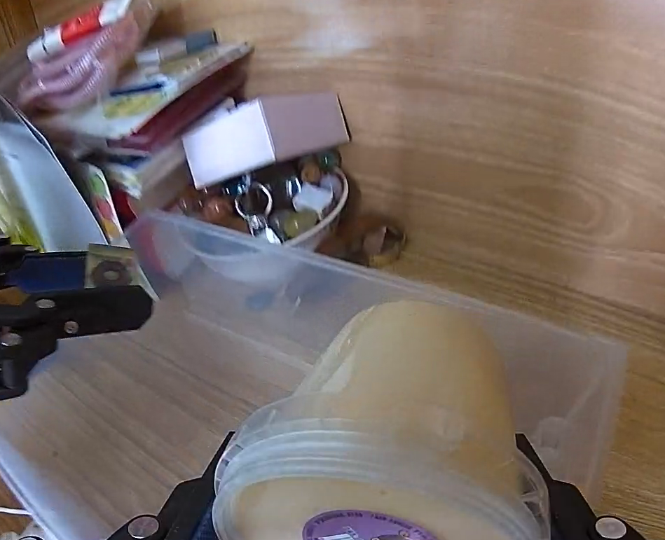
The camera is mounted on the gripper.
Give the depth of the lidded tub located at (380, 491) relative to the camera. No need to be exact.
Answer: About 7 cm from the camera.
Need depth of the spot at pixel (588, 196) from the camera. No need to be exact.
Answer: Its depth is about 21 cm.
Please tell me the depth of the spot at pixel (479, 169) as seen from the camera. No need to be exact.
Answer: Its depth is about 24 cm.
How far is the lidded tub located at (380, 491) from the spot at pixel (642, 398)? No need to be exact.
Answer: Just about 21 cm.
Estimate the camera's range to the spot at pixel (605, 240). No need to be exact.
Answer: It's about 22 cm away.
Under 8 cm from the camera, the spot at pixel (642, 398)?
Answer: no
